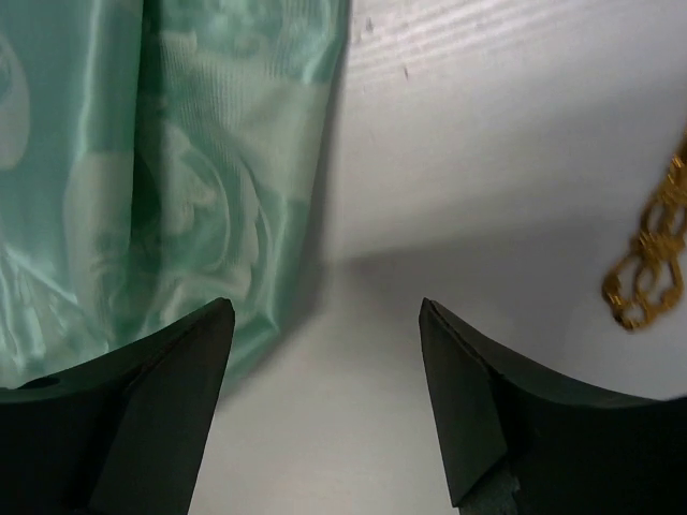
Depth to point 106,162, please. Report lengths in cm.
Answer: Its depth is about 19.3 cm.
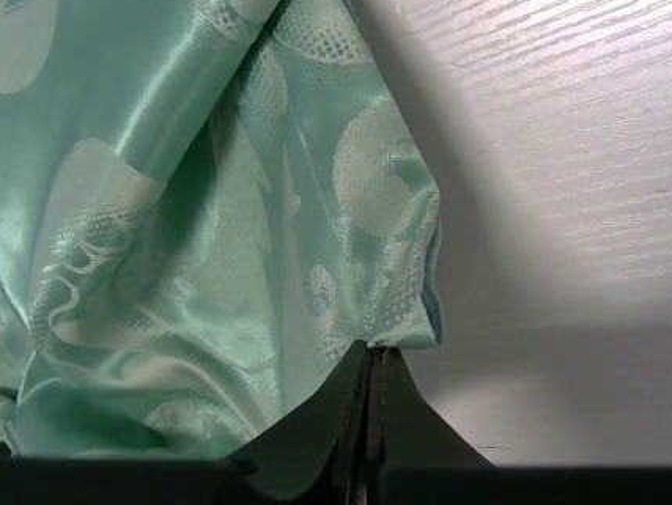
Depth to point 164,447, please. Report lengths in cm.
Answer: Its depth is about 27.8 cm.
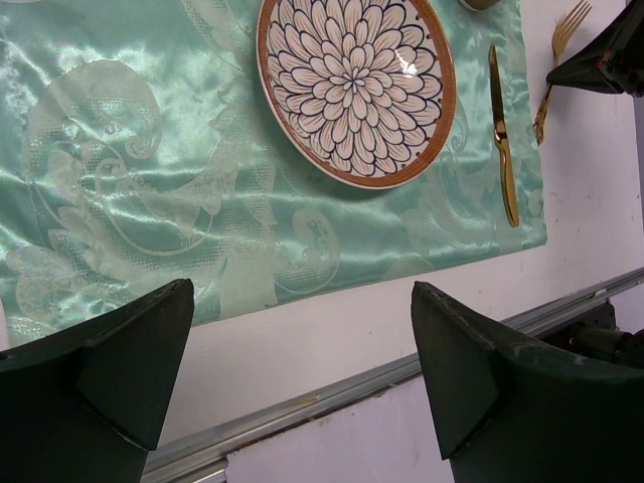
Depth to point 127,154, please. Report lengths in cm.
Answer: Its depth is about 28.4 cm.
